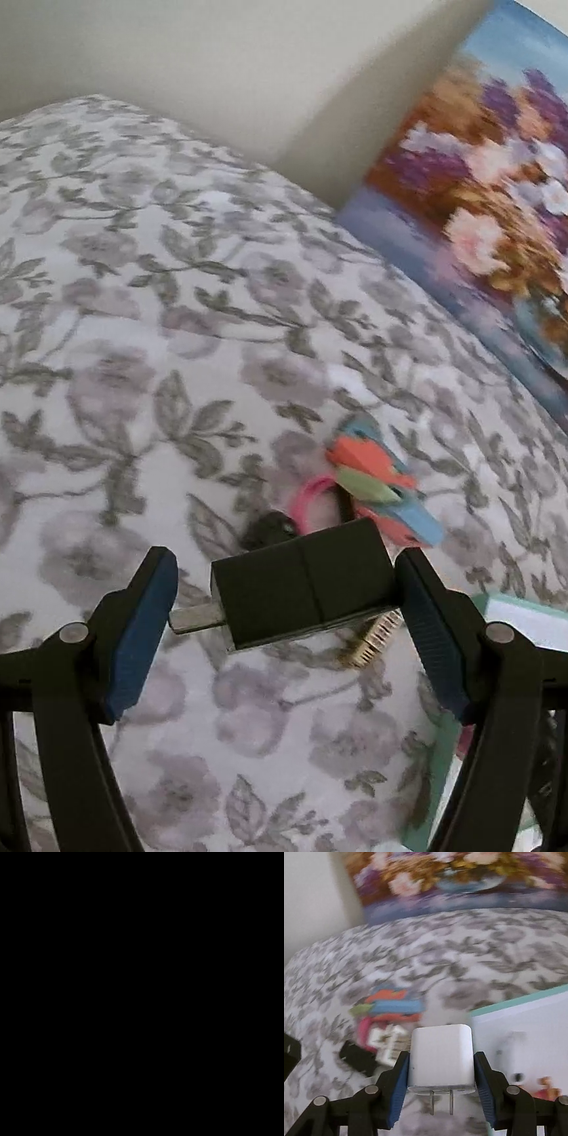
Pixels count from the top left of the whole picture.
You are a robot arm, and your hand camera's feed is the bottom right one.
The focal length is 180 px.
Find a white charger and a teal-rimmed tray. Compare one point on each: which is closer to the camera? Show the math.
White charger: at (441, 1057), depth ≈ 10.8 cm
Teal-rimmed tray: at (547, 998), depth ≈ 21.3 cm
Comparison: 10.8 < 21.3
Closer to the camera: white charger
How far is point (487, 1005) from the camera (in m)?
0.245
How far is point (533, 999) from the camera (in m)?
0.207
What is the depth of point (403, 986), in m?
0.301
